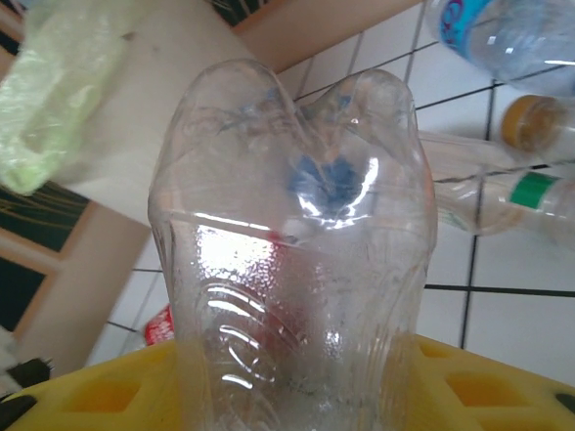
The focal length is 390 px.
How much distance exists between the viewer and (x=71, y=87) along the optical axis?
0.923 feet

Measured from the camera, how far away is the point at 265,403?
2.81 inches

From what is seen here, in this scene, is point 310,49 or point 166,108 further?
point 310,49

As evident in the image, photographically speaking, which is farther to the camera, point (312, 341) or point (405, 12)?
point (405, 12)

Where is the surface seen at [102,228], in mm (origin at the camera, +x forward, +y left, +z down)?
(755, 366, 25)

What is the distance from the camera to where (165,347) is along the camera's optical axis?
0.081 metres

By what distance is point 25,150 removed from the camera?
0.305m

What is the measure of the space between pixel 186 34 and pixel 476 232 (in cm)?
28.8

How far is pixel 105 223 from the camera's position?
0.760 m

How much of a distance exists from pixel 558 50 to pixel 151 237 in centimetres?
66.7

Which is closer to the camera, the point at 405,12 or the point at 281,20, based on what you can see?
the point at 405,12

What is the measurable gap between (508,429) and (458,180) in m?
0.306

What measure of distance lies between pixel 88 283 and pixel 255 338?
76.1 cm

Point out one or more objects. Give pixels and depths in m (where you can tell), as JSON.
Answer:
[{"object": "brown-capped bottle", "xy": [547, 121], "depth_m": 0.269}, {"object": "white tiled table", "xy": [518, 336], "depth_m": 0.246}, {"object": "bin", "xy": [165, 102], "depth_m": 0.320}, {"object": "pale green liner", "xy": [60, 82], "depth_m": 0.276}, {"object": "clear bottle", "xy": [292, 268]}, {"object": "blue-labelled bottle", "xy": [518, 28], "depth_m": 0.310}]

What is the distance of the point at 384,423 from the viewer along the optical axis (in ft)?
0.244

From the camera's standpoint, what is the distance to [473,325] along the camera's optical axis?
26.7 centimetres

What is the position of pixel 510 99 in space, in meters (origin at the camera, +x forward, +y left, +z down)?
(0.340, -0.197, -0.103)

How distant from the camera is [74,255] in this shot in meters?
0.718
